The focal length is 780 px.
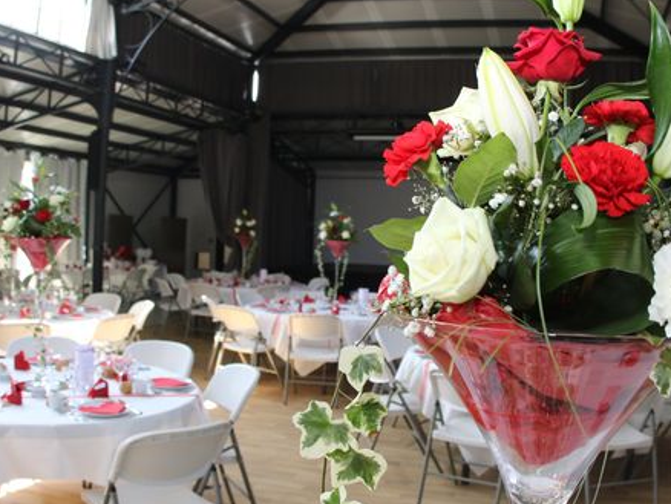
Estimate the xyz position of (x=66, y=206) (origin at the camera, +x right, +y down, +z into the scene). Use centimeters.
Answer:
(-181, -31, 534)

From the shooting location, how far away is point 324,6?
1275 cm

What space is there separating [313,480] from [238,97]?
9.96 meters

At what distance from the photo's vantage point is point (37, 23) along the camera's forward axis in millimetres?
9588

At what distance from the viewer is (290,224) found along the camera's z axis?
17.7 m

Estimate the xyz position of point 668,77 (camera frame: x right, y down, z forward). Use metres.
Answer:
(0.37, -0.20, 0.86)

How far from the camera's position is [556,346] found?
2.64 feet

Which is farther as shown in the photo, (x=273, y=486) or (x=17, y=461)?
(x=273, y=486)

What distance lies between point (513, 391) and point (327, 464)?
0.74 feet

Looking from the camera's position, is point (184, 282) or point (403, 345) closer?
point (403, 345)

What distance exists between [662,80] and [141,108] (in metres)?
11.3

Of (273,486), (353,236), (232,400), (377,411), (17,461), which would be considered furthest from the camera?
(353,236)

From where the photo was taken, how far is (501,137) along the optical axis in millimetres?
842

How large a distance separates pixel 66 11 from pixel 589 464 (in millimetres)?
10281

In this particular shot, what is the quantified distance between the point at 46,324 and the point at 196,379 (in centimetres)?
200

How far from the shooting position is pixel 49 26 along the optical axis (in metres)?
9.81

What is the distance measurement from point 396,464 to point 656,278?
4769mm

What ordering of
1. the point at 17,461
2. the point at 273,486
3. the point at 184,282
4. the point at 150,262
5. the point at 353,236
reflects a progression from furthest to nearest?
the point at 150,262, the point at 184,282, the point at 353,236, the point at 273,486, the point at 17,461

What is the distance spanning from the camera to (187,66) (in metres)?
12.3

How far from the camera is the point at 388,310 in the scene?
35.6 inches

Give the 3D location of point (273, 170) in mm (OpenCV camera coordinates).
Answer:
(-1328, -1746, 16871)

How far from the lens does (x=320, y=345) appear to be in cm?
726

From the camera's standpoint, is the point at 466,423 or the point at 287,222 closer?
the point at 466,423
